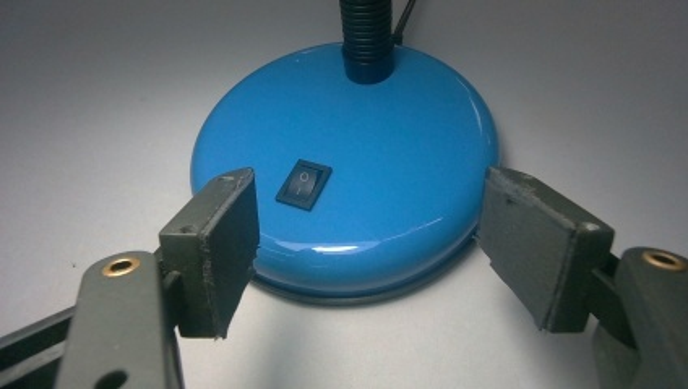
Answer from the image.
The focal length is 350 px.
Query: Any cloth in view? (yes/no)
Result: No.
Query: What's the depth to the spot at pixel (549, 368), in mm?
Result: About 116 mm.
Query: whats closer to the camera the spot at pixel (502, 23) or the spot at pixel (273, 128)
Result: The spot at pixel (273, 128).
